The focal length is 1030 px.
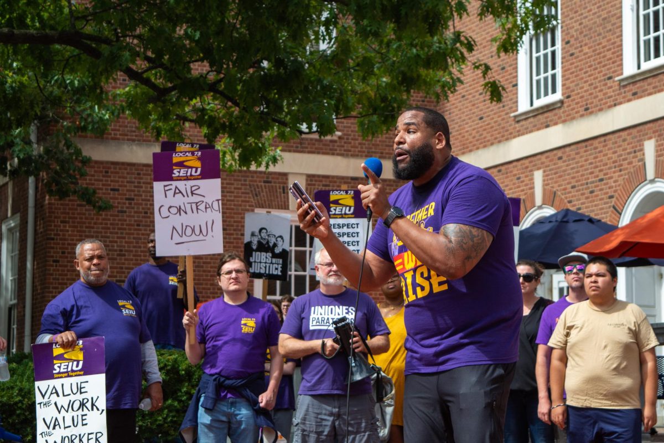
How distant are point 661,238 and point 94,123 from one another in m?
9.72

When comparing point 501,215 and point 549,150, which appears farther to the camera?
point 549,150

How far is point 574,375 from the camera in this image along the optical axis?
776cm

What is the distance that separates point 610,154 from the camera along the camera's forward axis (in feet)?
55.6

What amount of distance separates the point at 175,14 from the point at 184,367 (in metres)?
3.72

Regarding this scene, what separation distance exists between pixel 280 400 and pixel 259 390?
5.24 ft

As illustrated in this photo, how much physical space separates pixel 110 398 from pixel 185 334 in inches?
141

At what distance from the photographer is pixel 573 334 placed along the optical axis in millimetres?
7840

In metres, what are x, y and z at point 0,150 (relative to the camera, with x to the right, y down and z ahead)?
(-5.49, -1.17, 17.11)

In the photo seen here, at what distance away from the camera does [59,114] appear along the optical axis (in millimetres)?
18234

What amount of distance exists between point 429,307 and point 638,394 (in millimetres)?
4080

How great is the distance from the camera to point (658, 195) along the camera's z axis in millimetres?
16047

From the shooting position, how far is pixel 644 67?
53.4 ft

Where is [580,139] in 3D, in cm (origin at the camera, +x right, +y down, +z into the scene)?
(422, -140, 1758)

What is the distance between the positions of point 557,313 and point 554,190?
9.93m

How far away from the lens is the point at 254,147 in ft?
40.4

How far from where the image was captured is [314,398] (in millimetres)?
7660

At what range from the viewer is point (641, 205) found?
16312 millimetres

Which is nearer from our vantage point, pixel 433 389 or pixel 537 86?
pixel 433 389

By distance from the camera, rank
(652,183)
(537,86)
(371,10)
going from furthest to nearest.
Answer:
(537,86) → (652,183) → (371,10)

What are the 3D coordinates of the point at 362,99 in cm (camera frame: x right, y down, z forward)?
(38, -152, 1294)

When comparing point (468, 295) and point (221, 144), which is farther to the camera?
point (221, 144)

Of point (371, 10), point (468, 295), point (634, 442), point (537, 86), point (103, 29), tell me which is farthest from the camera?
point (537, 86)
